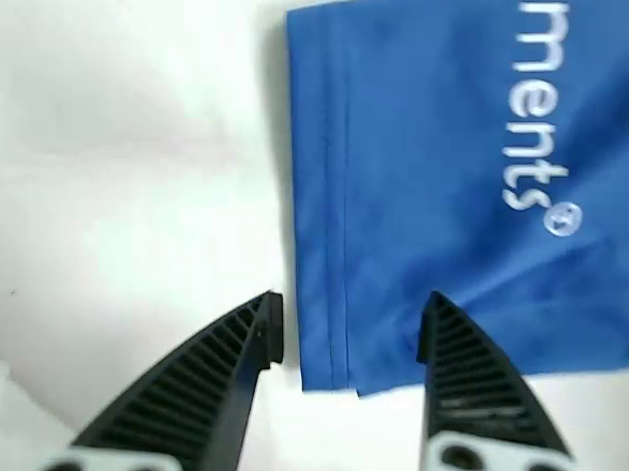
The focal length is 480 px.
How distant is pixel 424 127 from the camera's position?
0.578ft

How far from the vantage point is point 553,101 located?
173 millimetres

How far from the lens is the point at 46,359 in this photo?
8.25 inches

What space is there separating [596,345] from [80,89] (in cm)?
22.0

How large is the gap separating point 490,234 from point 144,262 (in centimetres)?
13.7

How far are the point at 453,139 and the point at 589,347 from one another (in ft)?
0.328

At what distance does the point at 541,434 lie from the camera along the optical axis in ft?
0.266

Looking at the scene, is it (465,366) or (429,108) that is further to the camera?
(429,108)

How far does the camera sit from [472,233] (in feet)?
0.614

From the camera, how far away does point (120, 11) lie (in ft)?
0.548

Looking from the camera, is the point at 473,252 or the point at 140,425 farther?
the point at 473,252

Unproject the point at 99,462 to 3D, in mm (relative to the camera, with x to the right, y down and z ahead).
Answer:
(-32, 34, 72)

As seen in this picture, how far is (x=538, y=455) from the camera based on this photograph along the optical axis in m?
0.076

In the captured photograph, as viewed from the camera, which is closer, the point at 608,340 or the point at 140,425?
the point at 140,425

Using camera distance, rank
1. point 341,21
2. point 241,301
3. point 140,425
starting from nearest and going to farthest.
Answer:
point 140,425
point 341,21
point 241,301

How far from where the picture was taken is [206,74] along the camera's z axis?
0.173 metres

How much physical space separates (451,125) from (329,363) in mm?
105

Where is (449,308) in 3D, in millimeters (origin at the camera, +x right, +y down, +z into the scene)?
(33, 18, 120)

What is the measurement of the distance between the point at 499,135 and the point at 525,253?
0.045 meters

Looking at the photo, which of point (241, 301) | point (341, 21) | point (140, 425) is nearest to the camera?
point (140, 425)

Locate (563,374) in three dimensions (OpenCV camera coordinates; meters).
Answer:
(0.103, 0.058, 0.204)

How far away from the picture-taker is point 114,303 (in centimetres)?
20.1

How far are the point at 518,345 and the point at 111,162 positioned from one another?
17.5 centimetres
